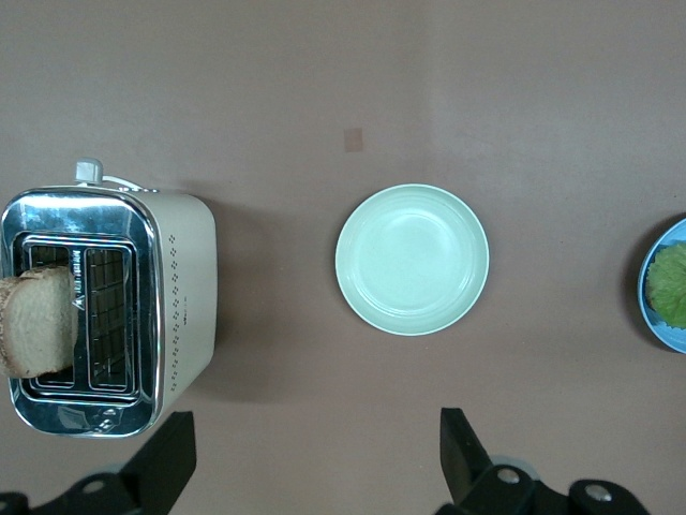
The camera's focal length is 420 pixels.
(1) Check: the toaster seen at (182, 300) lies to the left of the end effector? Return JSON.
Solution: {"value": true}
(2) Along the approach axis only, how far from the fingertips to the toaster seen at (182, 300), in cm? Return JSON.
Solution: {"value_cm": 27.6}
